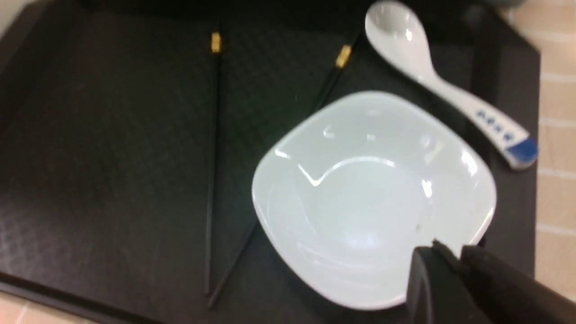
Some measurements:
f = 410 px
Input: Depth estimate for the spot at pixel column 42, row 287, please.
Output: 26.9 centimetres
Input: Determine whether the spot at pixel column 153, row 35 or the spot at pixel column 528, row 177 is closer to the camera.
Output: the spot at pixel column 528, row 177
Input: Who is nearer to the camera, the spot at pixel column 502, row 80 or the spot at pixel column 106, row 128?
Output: the spot at pixel column 502, row 80
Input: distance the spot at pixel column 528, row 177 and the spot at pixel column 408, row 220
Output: 7.0 centimetres
